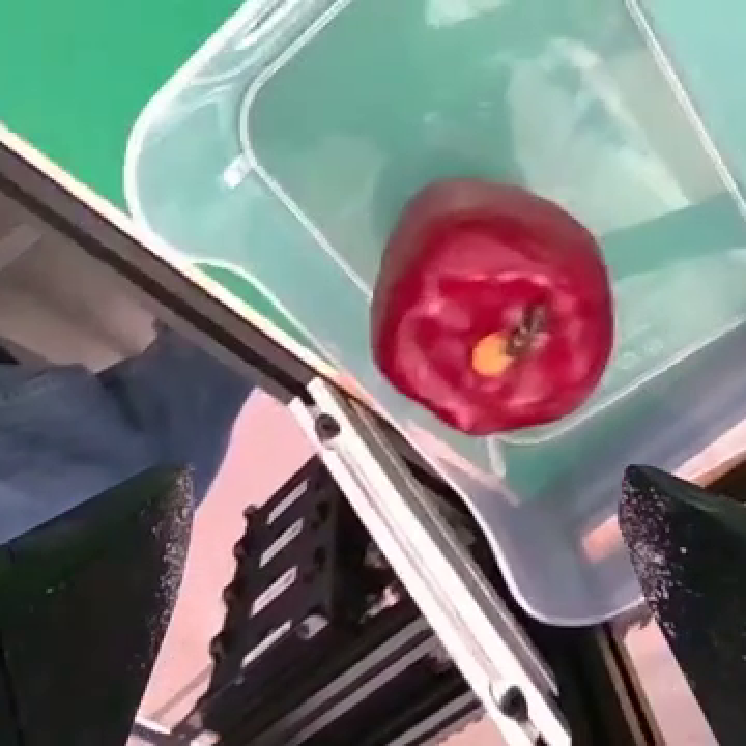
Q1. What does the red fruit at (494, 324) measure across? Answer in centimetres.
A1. About 5.9 centimetres across.

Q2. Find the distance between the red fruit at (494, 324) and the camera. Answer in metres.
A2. I'd say 0.157 metres.

